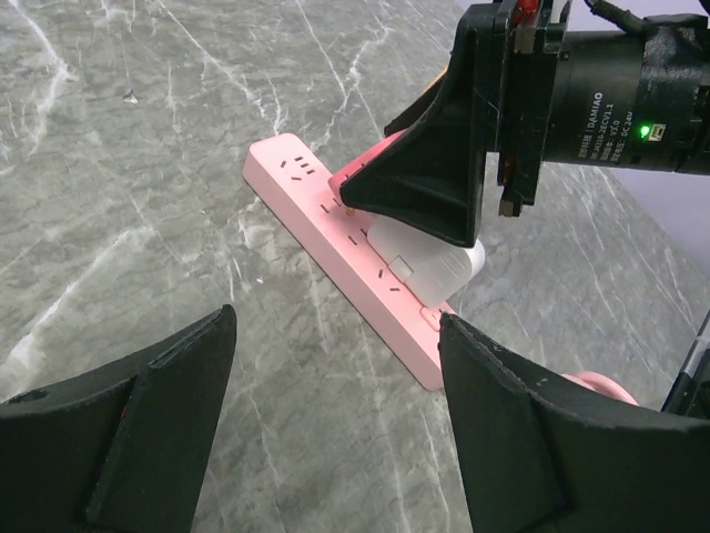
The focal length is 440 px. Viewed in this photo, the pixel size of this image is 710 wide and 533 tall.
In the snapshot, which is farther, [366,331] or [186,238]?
[366,331]

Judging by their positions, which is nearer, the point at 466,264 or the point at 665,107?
the point at 665,107

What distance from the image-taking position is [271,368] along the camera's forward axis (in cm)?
24.2

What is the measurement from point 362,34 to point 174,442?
511mm

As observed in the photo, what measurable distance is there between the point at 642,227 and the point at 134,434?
67.1cm

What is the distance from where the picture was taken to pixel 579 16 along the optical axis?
556 millimetres

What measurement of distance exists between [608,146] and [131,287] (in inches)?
9.42

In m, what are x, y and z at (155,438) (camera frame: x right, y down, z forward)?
(-0.042, 0.036, 0.092)

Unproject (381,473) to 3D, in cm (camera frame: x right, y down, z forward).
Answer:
(1.5, 11.3, 23.9)

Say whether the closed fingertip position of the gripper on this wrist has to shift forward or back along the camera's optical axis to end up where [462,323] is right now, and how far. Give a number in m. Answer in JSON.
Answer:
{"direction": "back", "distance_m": 0.019}

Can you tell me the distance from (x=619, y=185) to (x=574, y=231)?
208 mm

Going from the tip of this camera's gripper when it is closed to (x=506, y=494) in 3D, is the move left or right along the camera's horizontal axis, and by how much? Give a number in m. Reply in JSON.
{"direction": "right", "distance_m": 0.036}

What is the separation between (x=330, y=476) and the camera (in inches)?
8.89

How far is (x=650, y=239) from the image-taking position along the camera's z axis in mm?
574

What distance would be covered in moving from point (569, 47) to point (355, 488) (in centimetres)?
23.1

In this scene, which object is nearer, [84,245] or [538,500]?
[538,500]

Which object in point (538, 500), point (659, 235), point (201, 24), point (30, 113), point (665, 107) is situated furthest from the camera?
point (659, 235)

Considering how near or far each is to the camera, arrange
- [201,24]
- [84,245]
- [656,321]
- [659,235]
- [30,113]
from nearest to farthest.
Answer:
1. [84,245]
2. [30,113]
3. [201,24]
4. [656,321]
5. [659,235]

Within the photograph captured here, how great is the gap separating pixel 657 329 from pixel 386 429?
1.201ft

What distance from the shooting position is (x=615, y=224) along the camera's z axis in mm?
546

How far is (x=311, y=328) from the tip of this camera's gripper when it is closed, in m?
0.121

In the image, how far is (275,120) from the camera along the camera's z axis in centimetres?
35.3

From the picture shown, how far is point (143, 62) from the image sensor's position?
32.0cm

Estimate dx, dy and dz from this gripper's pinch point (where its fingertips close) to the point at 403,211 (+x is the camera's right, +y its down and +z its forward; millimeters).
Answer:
(32, -48, 80)

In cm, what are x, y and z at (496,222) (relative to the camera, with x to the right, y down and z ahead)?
(13.9, -4.5, 42.3)

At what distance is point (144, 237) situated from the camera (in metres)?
0.248

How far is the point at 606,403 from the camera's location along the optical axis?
0.243ft
